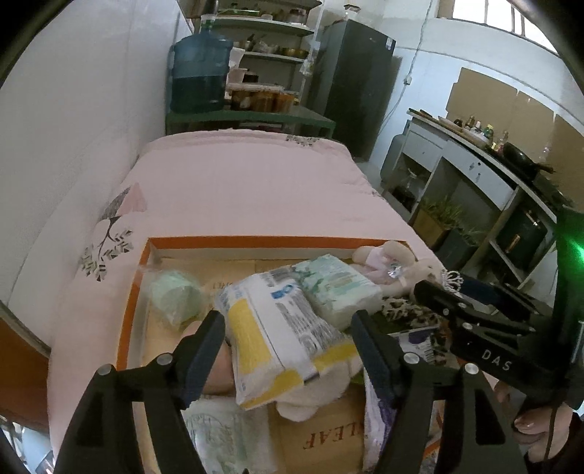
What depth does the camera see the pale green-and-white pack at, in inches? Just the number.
6.6
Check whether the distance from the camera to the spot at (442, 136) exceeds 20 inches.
Yes.
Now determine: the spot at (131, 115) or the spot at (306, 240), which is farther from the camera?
spot at (131, 115)
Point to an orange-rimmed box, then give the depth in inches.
(256, 241), 8.5 inches
